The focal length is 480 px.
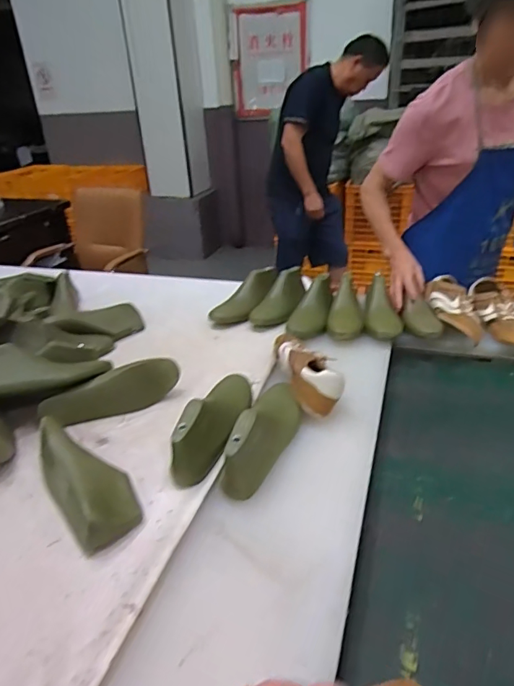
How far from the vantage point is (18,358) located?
3.077 feet

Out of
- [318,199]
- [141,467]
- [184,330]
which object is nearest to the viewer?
[141,467]

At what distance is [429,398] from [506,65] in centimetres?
78.5

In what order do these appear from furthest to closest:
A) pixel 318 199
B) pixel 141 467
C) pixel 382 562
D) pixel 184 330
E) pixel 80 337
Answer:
pixel 318 199 > pixel 184 330 > pixel 80 337 > pixel 141 467 > pixel 382 562

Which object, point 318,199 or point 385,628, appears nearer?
point 385,628

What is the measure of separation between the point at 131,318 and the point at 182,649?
869mm

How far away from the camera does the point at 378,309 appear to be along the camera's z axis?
1192mm

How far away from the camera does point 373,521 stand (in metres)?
0.731

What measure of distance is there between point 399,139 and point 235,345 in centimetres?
68.0

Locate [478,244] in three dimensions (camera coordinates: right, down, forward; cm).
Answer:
(60.1, -26.6, 128.9)

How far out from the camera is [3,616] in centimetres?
58.7

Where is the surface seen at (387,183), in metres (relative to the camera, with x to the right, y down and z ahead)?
(0.353, -0.432, 1.286)

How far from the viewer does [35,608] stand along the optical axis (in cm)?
59.3

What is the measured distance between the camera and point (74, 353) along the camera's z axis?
3.271ft

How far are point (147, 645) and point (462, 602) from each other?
0.404 meters

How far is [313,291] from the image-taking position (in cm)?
124.5

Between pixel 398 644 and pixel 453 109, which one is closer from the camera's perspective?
pixel 398 644

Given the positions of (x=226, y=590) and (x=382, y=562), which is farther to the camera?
(x=382, y=562)

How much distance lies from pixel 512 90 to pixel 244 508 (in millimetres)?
1133

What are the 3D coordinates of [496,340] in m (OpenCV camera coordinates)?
(0.551, -0.005, 1.094)

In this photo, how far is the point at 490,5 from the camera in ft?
3.266

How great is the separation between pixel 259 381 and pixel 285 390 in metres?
0.128

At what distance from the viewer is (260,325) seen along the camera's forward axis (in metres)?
1.234
